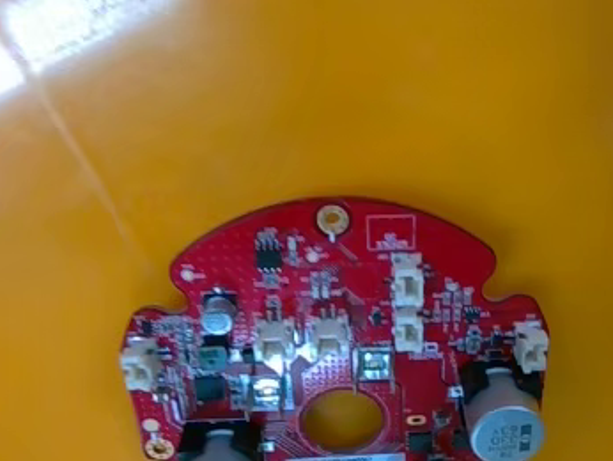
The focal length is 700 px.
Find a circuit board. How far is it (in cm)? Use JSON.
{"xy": [335, 369], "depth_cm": 15.1}
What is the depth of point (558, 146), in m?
0.151
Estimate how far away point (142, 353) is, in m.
0.141
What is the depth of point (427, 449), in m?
0.165
